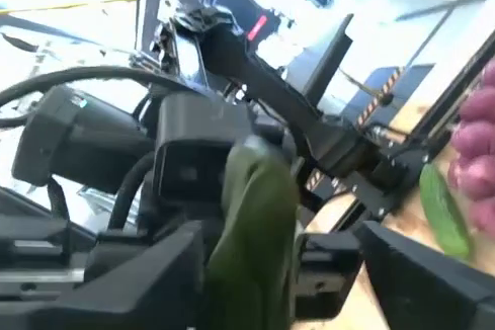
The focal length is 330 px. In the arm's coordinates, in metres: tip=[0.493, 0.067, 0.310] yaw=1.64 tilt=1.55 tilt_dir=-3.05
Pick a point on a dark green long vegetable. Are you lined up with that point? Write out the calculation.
Dark green long vegetable: pixel (258, 236)
Going straight down, the gripper lands: below the image
Gap right in the image: about 0.002 m
Gap up in the image: about -0.017 m (as if seen from straight overhead; perspective puts the point's pixel above the landing spot)
Image right, in the arm's axes = (cos(yaw), sin(yaw)) = (cos(1.64), sin(1.64)) = (-0.069, 0.998)
Image up, in the arm's axes = (-sin(yaw), cos(yaw)) = (-0.998, -0.069)
Move = gap right * image right + gap up * image up = 0.002 * (-0.069, 0.998) + (-0.017) * (-0.998, -0.069) = (0.017, 0.003) m
Goal = tip + move = (0.493, 0.067) + (0.017, 0.003) = (0.510, 0.070) m
Distance to move = sqrt(0.017^2 + 0.003^2) = 0.017 m
Lined up (within 0.02 m)? 0.017 < 0.02, so yes
